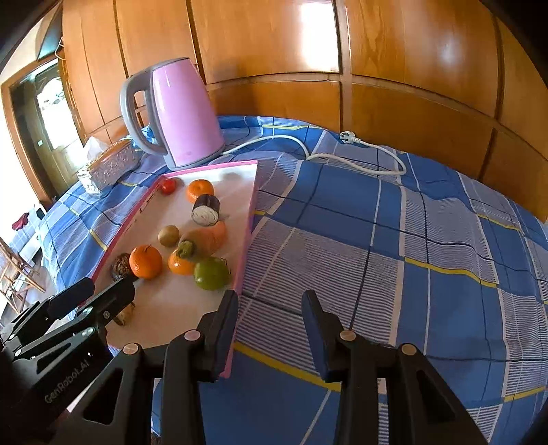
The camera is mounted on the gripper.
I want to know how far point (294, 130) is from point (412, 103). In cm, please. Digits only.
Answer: 29.0
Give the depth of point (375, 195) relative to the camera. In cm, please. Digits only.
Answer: 27.6
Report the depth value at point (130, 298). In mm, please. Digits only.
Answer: 125
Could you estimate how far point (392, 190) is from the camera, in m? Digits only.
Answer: 0.275
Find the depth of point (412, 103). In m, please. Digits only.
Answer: 0.299
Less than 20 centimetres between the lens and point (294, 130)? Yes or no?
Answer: no
